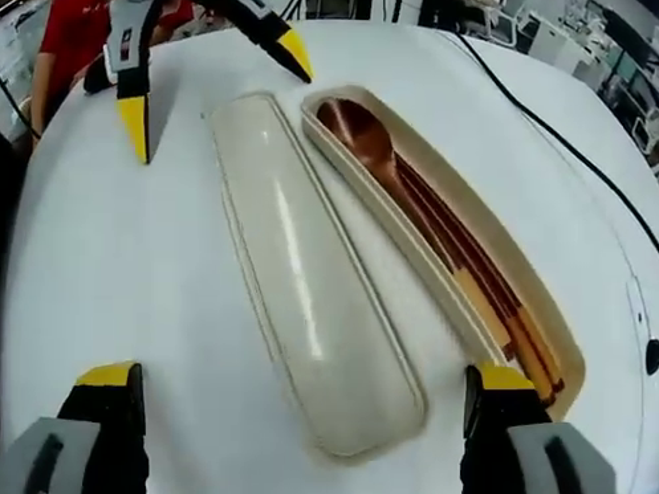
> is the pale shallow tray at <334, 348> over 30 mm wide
yes
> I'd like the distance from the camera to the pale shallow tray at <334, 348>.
roughly 118 mm
